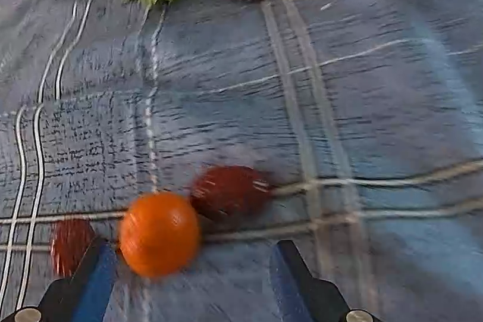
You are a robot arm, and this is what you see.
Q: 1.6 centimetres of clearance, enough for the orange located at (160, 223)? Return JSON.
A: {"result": false}
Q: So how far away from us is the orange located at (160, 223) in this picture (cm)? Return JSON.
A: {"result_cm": 13.1}
